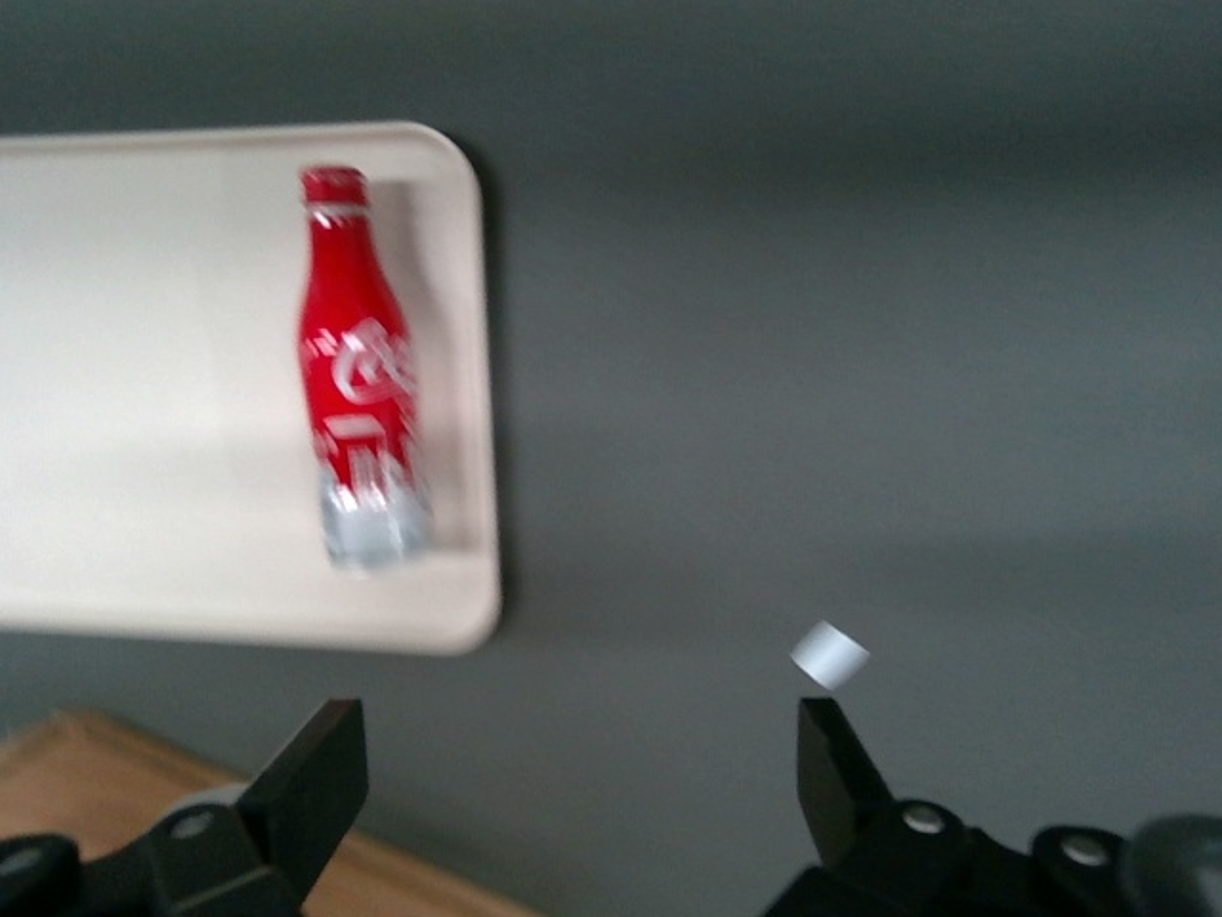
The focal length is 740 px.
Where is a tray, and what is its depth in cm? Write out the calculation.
Pixel: (159, 488)
Endpoints: (250, 130), (250, 640)
Size in the image = 640 − 130 = 510 px
Physical size ≈ 27.6 cm
Distance = focal length × physical size / size in the image = 740 × 27.6 / 510 = 40.0 cm
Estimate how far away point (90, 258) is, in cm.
38.7
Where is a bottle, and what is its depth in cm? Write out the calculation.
Pixel: (354, 342)
Endpoints: (330, 166), (384, 564)
Size in the image = √((384 − 330)² + (564 − 166)²) = 402 px
Physical size ≈ 18.7 cm
Distance = focal length × physical size / size in the image = 740 × 18.7 / 402 = 34.4 cm
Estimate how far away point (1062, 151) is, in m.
0.324
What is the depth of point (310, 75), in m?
0.356
